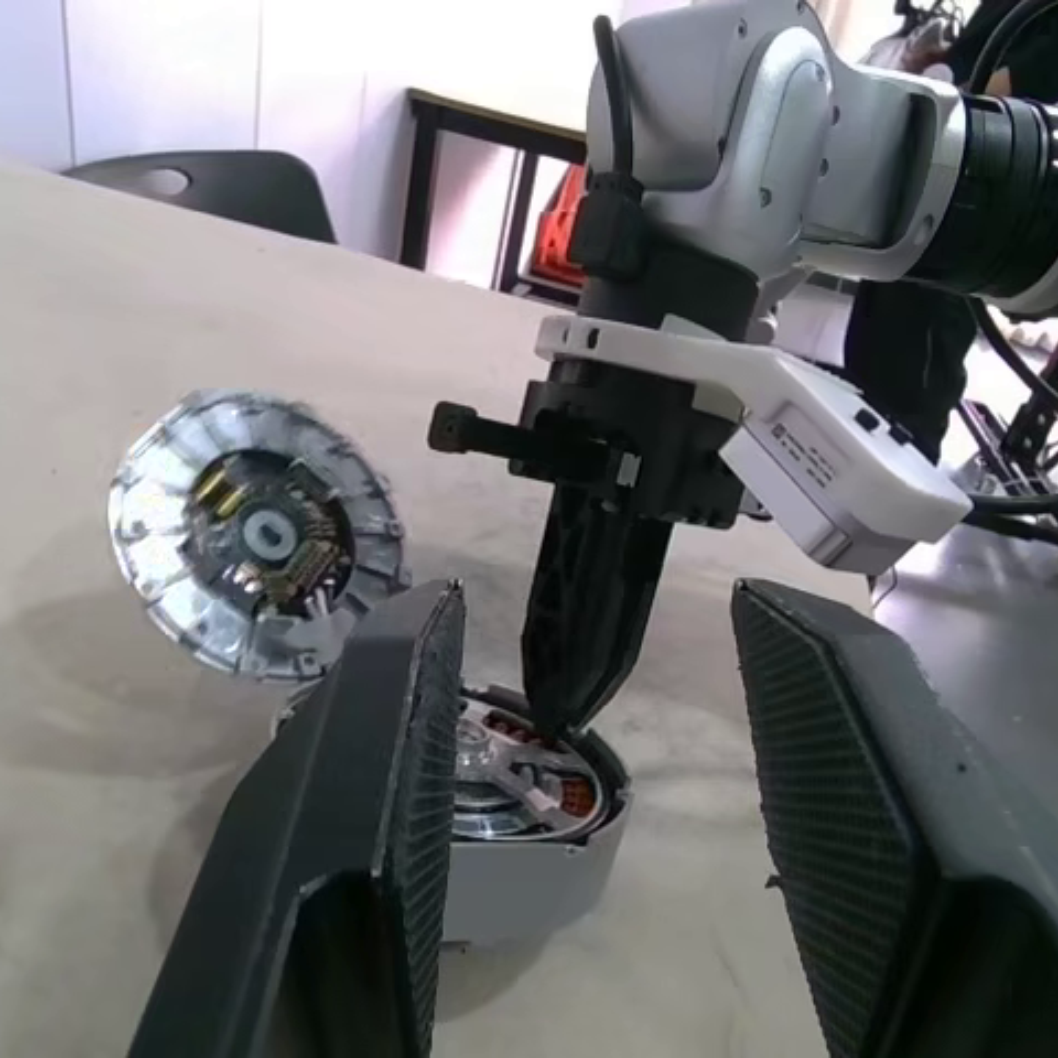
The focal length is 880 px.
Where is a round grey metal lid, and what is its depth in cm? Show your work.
Position in the image: (256, 527)
Opposite edges: (160, 627), (347, 440)
Size in pixels = √((347 - 160)² + (627 - 440)²) = 264 px
True size ≈ 6.8 cm
Distance from the camera = focal length × true size / size in pixels = 880 × 6.8 / 264 = 22.7 cm
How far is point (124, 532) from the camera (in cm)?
21.7
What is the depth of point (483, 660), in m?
0.294
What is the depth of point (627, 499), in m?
0.219
